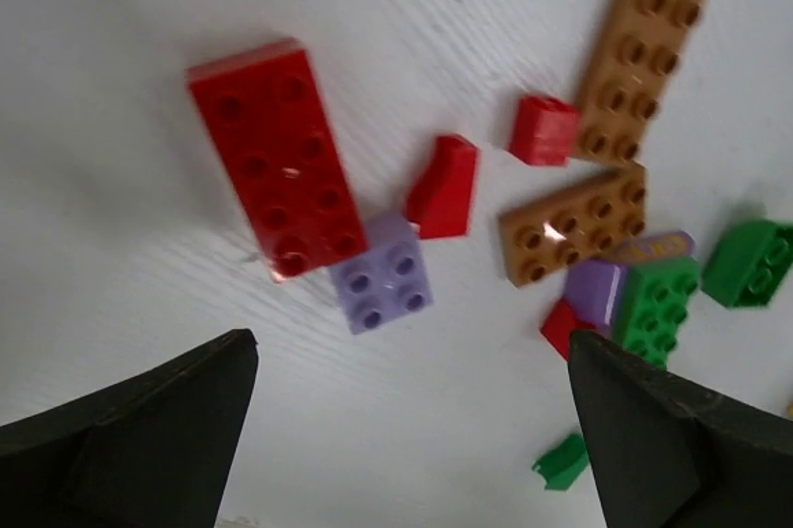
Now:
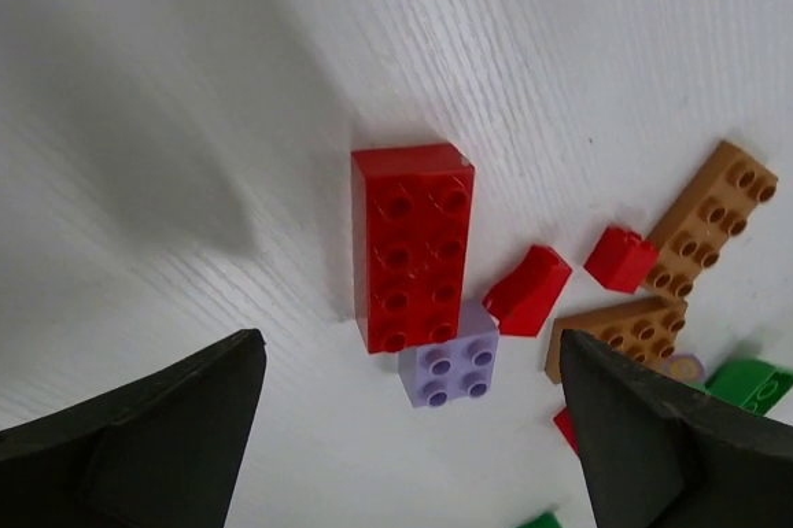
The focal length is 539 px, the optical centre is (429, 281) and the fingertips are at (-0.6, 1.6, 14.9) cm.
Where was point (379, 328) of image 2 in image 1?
[271, 252]
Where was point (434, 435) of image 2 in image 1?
[391, 360]
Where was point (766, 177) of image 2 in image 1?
out of view
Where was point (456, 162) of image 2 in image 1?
[285, 48]
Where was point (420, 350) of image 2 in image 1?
[333, 270]
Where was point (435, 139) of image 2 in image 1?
[275, 36]
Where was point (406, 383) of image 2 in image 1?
[338, 310]
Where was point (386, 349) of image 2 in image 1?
[285, 273]
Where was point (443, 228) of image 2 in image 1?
[293, 124]
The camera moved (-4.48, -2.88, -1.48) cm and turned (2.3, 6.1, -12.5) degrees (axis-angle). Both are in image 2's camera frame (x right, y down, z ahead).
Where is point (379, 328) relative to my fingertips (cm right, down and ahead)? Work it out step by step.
Same point in image 1: (271, 252)
Lens distortion: small
Without the rotation = (271, 252) rotated by (-2.3, -6.1, 12.5) degrees = (216, 232)
Parallax in x = 216 - 379 = -163 px
Pixels from centre = 216 - 429 = -213 px
Depth = (focal length × move right - pixels from centre × move ahead) / parallax = (539 × (-4.48) - (-213) × (-1.48)) / (-163) = (-2414.72 - 315.24) / (-163) = -2729.96 / (-163) = 16.7 cm
Right of the camera = (x - centre x) × depth / focal length = (379 - 429) × 16.7 / 539 = -1.5 cm
Down from the camera = (y - centre y) × depth / focal length = (328 - 281) × 16.7 / 539 = 1.5 cm
From the fingertips = (right, down, depth) - fingertips = (-1.5, 1.5, 16.7) - (-0.6, 1.6, 14.9) = (-0.9, -0.1, 1.8) cm
Would the fingertips close on that exact spot? maybe
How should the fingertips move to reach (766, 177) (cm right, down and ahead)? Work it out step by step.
Same point in image 1: out of view, so can't triangulate
Depth by eye ≈ 20.3 cm
Right of the camera ≈ 12.9 cm
Down from the camera ≈ -4.0 cm
From the fingertips = (right, down, depth) - fingertips = (12.9, -4.0, 20.3) - (-0.6, 1.6, 14.9) = (13.5, -5.6, 5.4) cm
Would the fingertips close on that exact spot? no
